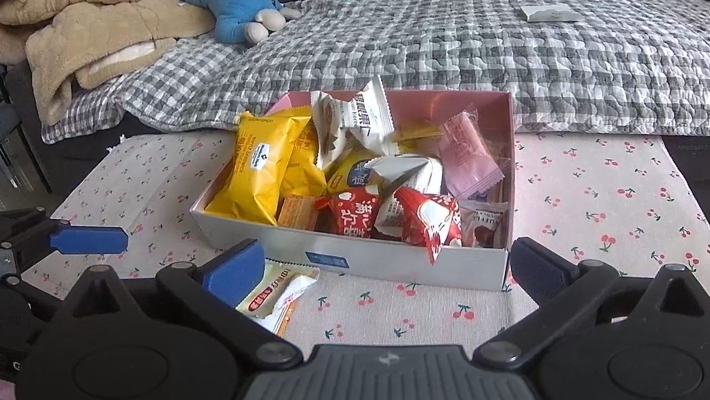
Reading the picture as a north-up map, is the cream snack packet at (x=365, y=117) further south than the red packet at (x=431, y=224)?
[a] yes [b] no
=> b
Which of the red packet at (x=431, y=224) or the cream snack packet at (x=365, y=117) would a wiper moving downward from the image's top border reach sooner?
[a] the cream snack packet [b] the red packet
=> a
